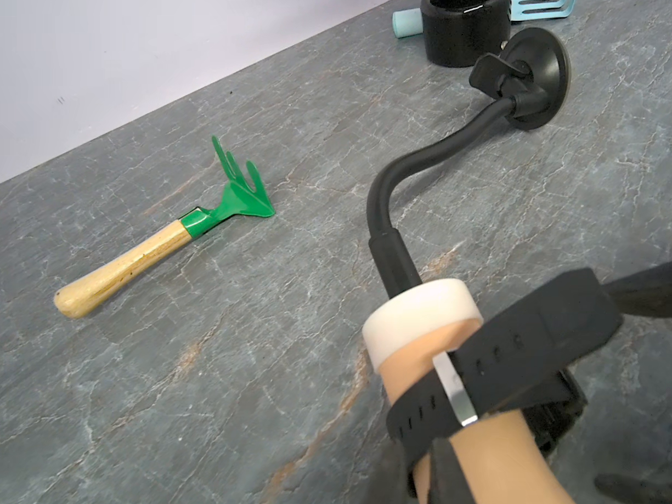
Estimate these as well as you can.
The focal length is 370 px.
I want to know how far the spot at [20, 185] is from the camera.
480 mm
Report the point-to-point distance between the spot at [63, 256] and the spot at [161, 405].
198 mm
Please compute the straight-line distance between the spot at [18, 487] and the spot at [627, 258].
362 mm
